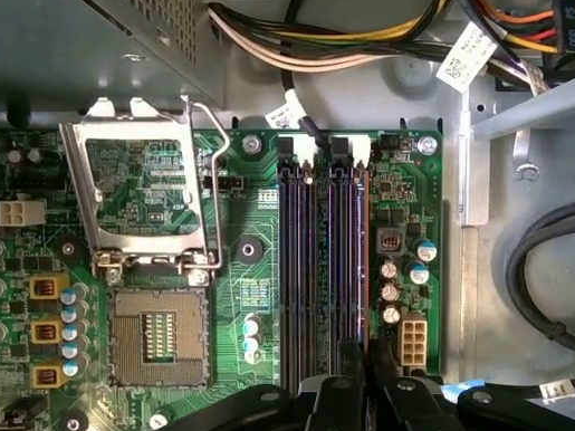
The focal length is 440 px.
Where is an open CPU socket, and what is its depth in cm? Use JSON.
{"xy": [156, 334], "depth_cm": 18.4}
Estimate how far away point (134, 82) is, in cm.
13.7
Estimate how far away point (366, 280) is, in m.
0.172
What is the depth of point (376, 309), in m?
0.181
